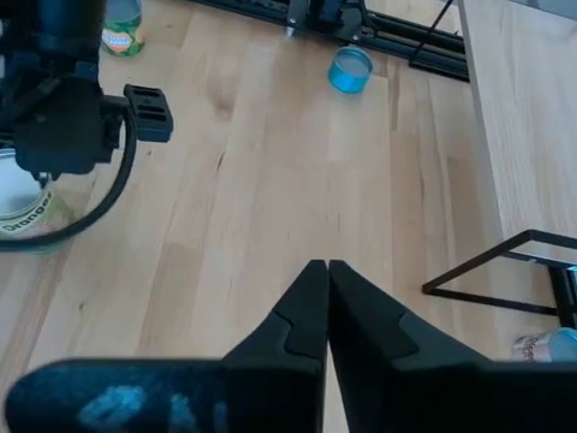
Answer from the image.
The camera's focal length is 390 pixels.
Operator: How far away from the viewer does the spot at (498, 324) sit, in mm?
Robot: The spot at (498, 324) sits about 500 mm away.
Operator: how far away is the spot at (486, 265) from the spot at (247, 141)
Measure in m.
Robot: ~0.371 m
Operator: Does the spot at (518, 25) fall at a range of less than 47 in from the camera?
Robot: yes
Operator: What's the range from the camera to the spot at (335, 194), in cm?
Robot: About 52.6 cm.
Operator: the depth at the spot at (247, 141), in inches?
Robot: I'd estimate 20.8 in.
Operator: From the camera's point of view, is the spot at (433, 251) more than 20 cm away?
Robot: yes
